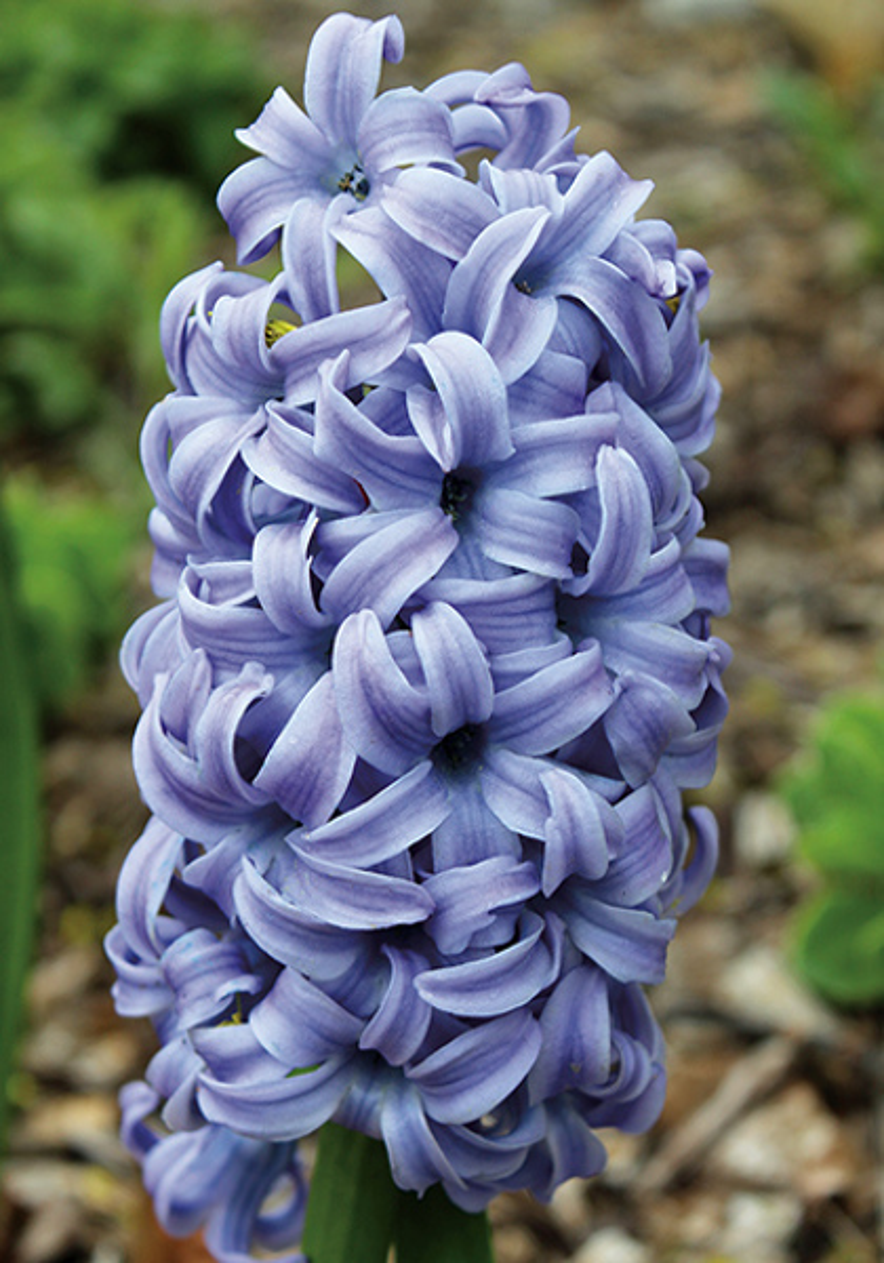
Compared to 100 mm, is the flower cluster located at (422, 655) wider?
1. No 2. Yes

1. No

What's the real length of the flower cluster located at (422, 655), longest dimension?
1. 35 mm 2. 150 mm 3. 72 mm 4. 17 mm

2. 150 mm

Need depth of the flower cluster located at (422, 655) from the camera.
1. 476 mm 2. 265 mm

2. 265 mm

